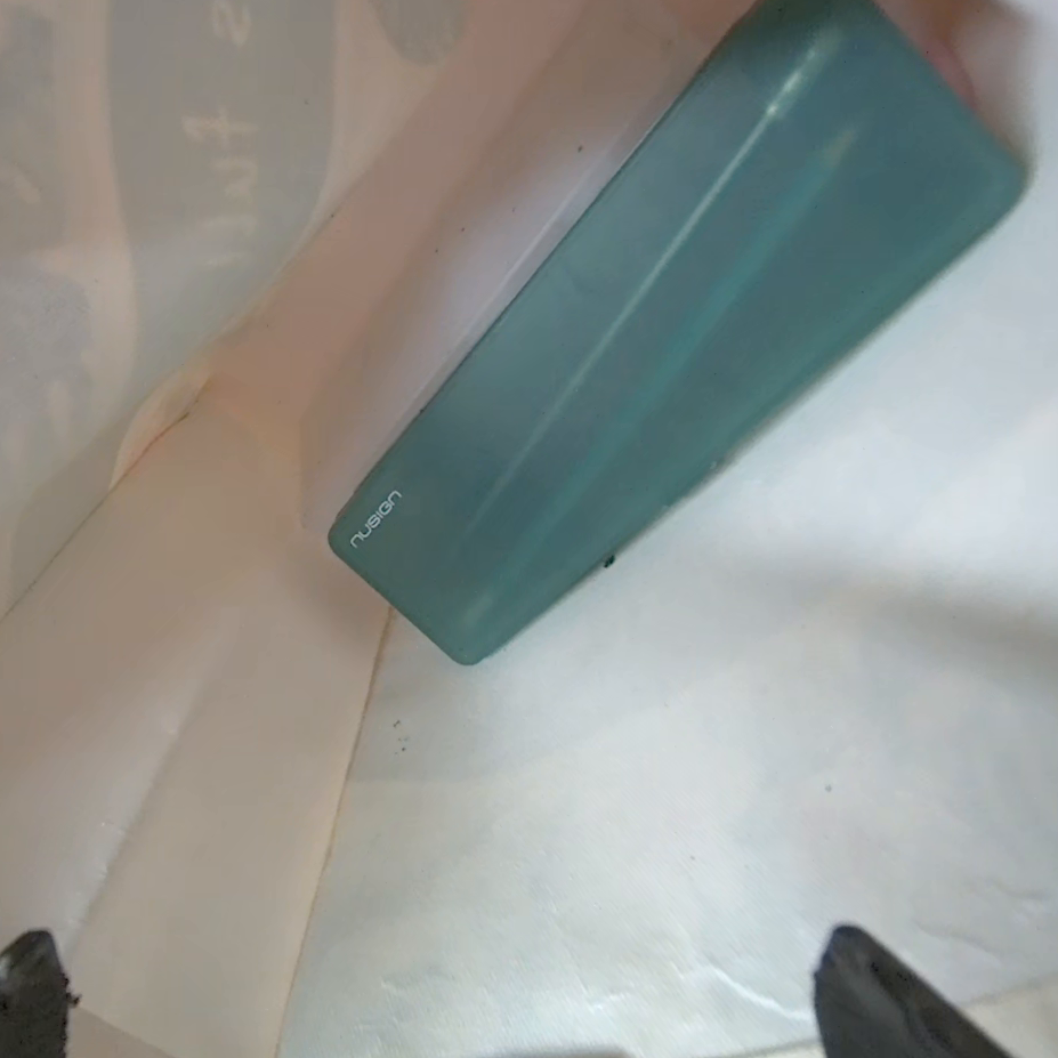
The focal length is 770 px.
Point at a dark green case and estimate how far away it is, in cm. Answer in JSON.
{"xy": [817, 177], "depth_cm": 17.8}
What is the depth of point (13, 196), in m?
0.153
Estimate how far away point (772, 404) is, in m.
0.210
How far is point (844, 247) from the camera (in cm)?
18.4
